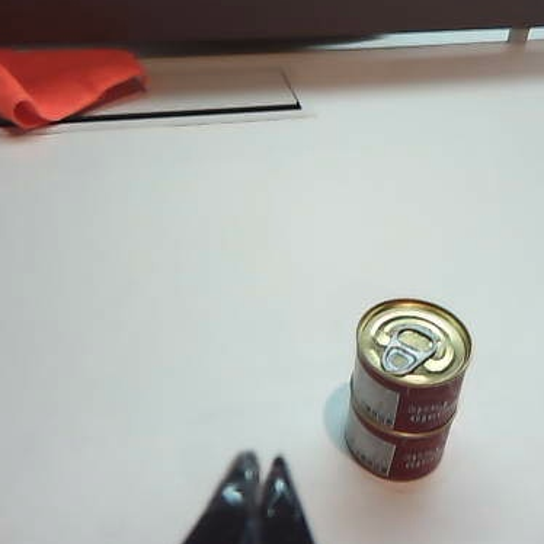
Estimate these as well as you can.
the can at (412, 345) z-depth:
0.306 metres
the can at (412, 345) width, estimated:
0.048 metres
